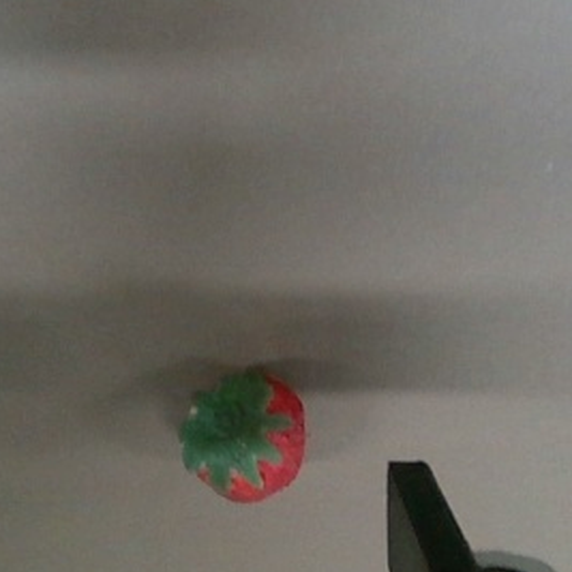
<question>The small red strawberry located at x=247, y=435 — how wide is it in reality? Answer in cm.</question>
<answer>3.1 centimeters</answer>
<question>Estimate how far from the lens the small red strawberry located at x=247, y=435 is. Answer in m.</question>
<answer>0.203 meters</answer>
